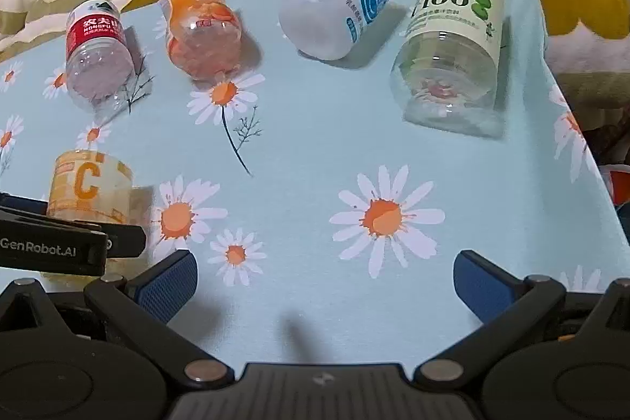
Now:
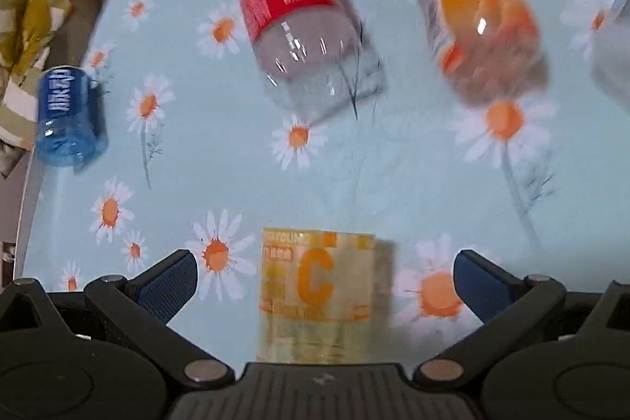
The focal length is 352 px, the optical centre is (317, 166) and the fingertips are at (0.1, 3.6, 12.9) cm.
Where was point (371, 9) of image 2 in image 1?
[151, 48]
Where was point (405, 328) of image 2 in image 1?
[152, 250]
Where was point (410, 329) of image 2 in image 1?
[155, 251]
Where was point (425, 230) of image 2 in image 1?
[166, 175]
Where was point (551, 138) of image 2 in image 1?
[257, 97]
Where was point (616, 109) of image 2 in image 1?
[313, 66]
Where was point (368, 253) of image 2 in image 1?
[125, 178]
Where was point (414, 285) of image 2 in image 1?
[157, 216]
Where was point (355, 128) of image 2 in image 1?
[128, 120]
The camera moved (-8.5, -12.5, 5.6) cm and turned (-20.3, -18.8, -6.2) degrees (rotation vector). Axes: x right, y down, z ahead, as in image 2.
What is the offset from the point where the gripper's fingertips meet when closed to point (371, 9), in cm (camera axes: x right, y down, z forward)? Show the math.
Same point in image 1: (151, 48)
Lens distortion: too large to triangulate
Depth ≈ 22.6 cm
Right of the camera ≈ 3.8 cm
Down from the camera ≈ -10.9 cm
From the fingertips = (right, down, depth) - fingertips = (3.8, -10.9, 22.6) - (0.1, 3.6, 12.9) = (3.7, -14.5, 9.7) cm
If I closed now, would that point be between the fingertips? no
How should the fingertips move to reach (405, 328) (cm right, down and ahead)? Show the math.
Same point in image 1: (152, 250)
Lens distortion: large, but it has little effect on this depth
With the camera's turn undone = (152, 250) rotated by (20.3, 18.8, 6.2) degrees = (279, 110)
Shift in y = 110 - 328 = -218 px
Pixels from centre = 110 - 166 = -56 px
Depth = (focal length · move down - pixels from centre · move ahead) / shift = (352 · (-12.5) - (-56) · 5.6) / (-218) = (-4400 - (-313.6)) / (-218) = -4086.4 / (-218) = 18.7 cm
Right of the camera ≈ 5.2 cm
Down from the camera ≈ 9.5 cm
From the fingertips = (right, down, depth) - fingertips = (5.2, 9.5, 18.7) - (0.1, 3.6, 12.9) = (5.1, 5.9, 5.8) cm
If I closed now, would that point be between the fingertips? no
